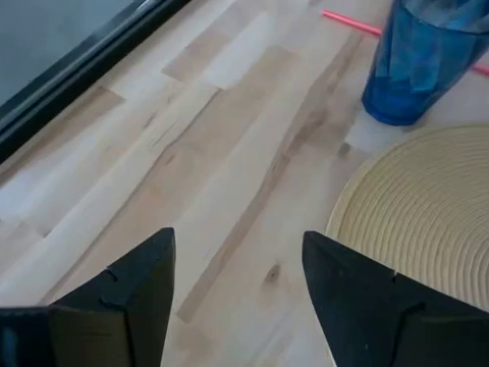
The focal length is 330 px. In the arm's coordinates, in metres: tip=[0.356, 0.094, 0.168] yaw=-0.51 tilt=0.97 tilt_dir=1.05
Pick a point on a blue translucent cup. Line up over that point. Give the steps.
Blue translucent cup: at (439, 35)
Where the gripper would land: (225, 340)
Error right in the image ≈ 0.159 m
Error up in the image ≈ 0.186 m
Image right, in the arm's axes = (cos(yaw), sin(yaw)) = (cos(-0.51), sin(-0.51)) = (0.873, -0.488)
Image up, in the arm's axes = (-sin(yaw), cos(yaw)) = (0.488, 0.873)
Move = error right · image right + error up · image up = 0.159 · (0.873, -0.488) + 0.186 · (0.488, 0.873) = (0.230, 0.085) m
New position = tip + move = (0.356, 0.094) + (0.230, 0.085) = (0.586, 0.179) m
Length of the move = √(0.230² + 0.085²) = 0.245 m
Lined up before moving (within 0.02 m)? 0.245 ≥ 0.02, so no
